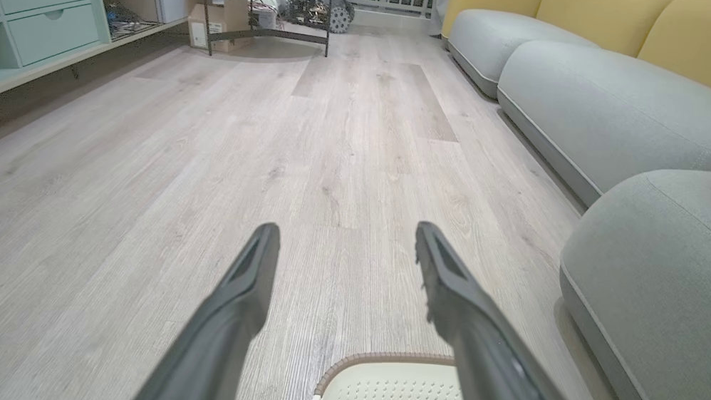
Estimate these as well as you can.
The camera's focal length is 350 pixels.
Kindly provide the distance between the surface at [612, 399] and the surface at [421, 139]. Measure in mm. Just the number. 997
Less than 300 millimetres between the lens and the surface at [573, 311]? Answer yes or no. No.
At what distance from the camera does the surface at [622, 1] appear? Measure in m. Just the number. 1.676
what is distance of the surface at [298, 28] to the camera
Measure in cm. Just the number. 296.9
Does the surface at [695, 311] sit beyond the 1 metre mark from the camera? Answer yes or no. No.
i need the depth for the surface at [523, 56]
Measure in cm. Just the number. 151.9
